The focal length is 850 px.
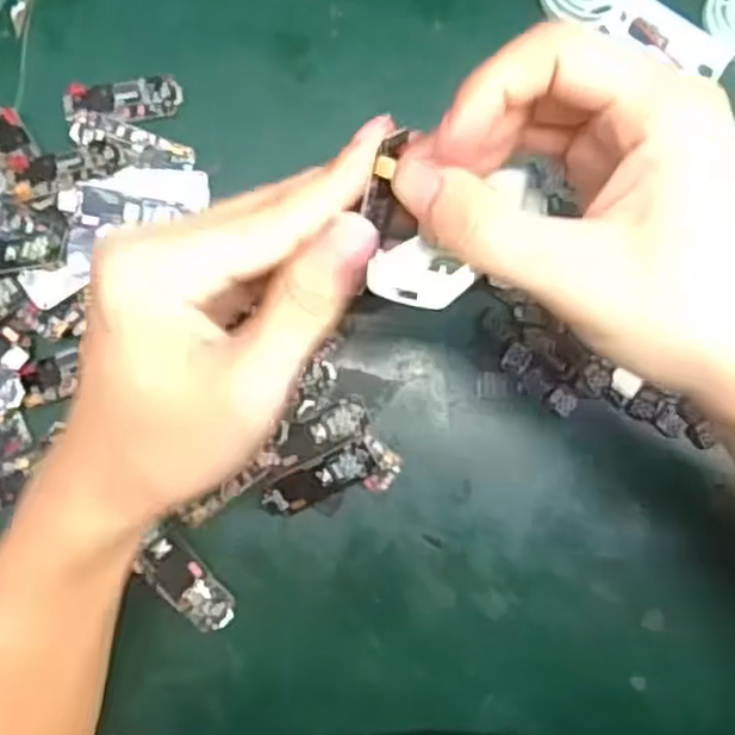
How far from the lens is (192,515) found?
369mm

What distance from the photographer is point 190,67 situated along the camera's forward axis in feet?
1.251

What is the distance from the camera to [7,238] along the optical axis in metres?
0.363

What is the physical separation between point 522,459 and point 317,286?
17.1 cm

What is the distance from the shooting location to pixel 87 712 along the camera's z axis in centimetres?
33.5

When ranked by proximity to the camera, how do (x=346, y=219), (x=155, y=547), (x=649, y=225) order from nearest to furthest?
(x=649, y=225)
(x=346, y=219)
(x=155, y=547)

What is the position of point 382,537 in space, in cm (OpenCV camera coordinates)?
(0.7, 7.6, 38.0)

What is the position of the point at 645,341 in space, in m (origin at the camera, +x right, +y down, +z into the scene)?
(0.077, -0.007, 0.229)

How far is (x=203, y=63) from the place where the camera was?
382mm

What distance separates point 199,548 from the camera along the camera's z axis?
14.54 inches

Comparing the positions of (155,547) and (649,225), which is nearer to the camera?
(649,225)

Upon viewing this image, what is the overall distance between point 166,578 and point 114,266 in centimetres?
17.8

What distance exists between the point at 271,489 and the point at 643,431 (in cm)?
17.0

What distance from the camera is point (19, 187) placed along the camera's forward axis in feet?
1.198

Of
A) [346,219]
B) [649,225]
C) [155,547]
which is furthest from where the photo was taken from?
[155,547]

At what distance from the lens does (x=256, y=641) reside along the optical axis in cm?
37.4

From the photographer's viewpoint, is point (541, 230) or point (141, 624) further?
point (141, 624)

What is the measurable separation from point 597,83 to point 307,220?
8.8cm

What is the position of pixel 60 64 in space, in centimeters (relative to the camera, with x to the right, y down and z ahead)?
(-13.6, -13.5, 37.9)

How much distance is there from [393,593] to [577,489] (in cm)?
9.5

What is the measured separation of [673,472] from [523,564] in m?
0.081

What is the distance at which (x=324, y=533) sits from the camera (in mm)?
378

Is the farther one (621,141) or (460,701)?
(460,701)
